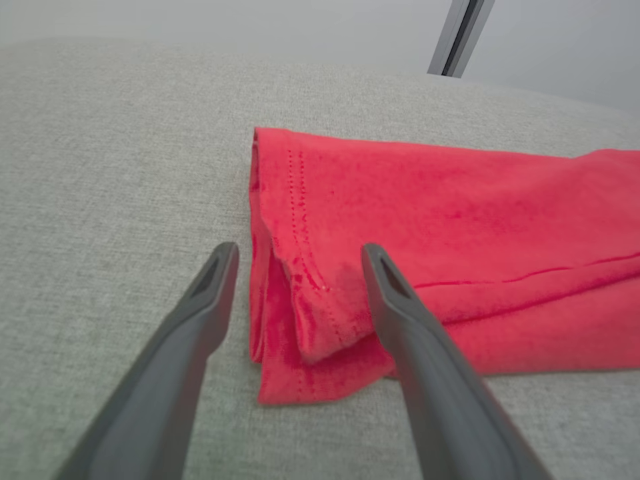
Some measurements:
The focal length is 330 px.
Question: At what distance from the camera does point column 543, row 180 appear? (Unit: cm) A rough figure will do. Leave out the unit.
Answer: 18

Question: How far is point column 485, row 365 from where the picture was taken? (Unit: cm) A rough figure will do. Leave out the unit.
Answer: 12

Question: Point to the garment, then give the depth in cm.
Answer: column 485, row 220, 16cm

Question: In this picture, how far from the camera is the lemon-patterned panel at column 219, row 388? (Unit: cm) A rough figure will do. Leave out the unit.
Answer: Lemon-patterned panel not visible.

